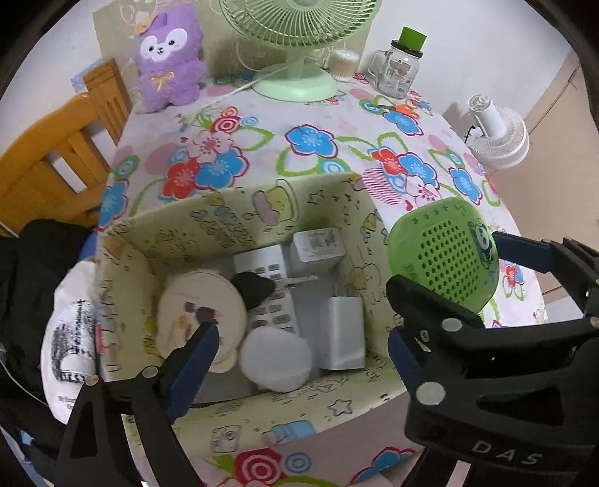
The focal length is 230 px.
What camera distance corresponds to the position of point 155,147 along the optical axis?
274mm

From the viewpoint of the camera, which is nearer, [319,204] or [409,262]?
[409,262]

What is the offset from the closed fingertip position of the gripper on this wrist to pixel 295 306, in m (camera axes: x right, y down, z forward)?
(-0.006, 0.005, 0.073)

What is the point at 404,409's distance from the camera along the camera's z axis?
19.1cm

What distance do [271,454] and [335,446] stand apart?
0.207ft

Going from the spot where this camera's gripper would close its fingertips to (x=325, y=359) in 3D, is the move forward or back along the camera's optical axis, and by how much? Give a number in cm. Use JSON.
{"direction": "forward", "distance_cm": 3.2}

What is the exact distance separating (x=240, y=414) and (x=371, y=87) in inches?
24.31

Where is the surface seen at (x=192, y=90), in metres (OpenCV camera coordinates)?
(-0.203, -0.319, 0.302)

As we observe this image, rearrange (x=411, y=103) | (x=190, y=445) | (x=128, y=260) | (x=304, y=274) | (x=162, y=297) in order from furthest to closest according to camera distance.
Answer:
(x=411, y=103) → (x=304, y=274) → (x=162, y=297) → (x=128, y=260) → (x=190, y=445)

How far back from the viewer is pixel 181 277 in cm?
16.8

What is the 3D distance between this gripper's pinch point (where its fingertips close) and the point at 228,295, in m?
0.07

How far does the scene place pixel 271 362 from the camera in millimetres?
154

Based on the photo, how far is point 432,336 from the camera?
64mm

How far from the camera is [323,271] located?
21.3cm

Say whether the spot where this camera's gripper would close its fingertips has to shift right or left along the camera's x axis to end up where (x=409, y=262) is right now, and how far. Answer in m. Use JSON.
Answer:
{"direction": "right", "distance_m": 0.054}

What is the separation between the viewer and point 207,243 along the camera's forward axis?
179 mm

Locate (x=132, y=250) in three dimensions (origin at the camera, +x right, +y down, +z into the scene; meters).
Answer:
(-0.131, -0.009, 0.143)

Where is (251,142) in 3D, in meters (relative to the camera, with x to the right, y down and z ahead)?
(-0.072, -0.168, 0.289)

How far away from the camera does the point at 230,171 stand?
26.8 cm

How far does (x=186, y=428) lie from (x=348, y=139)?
1.280ft

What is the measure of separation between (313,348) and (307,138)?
0.28 metres

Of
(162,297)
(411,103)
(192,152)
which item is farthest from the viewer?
(411,103)

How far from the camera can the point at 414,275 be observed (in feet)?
0.34

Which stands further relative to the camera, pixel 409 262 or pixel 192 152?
pixel 192 152

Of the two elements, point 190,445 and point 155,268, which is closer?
point 190,445

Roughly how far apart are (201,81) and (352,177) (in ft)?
1.53

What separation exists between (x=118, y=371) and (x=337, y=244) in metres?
0.19
